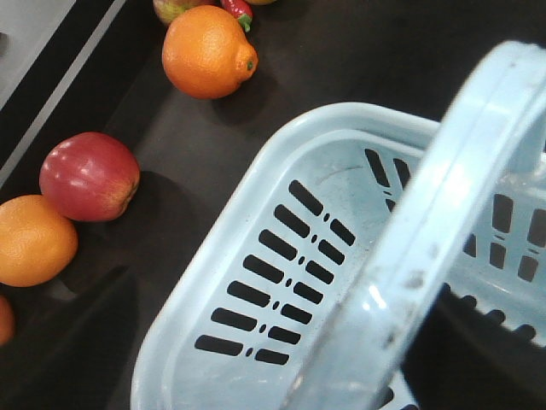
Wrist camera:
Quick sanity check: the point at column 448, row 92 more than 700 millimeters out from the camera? Nope
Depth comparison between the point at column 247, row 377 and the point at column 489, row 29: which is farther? The point at column 489, row 29
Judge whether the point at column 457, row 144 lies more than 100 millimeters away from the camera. Nope
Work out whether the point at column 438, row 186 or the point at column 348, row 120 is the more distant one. The point at column 348, row 120
